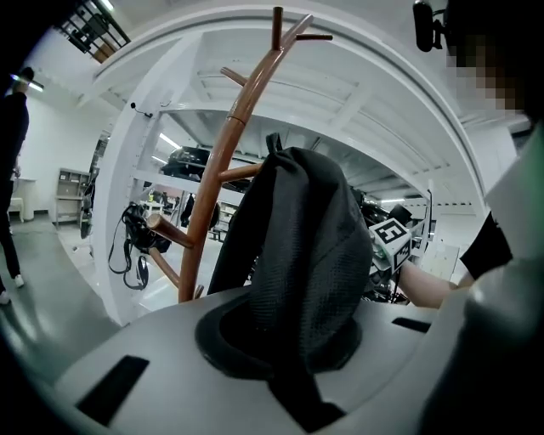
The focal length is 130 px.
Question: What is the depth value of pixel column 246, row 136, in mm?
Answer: Depth: 775 mm.

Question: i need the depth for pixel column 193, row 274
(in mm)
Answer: Estimated at 191 mm.

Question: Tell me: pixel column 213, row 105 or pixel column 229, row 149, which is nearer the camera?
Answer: The nearer one is pixel column 229, row 149.

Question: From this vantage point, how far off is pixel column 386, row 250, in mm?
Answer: It's 184 mm away.

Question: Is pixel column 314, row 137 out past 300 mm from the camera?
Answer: yep

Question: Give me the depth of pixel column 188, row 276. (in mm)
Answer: 186 mm, roughly.

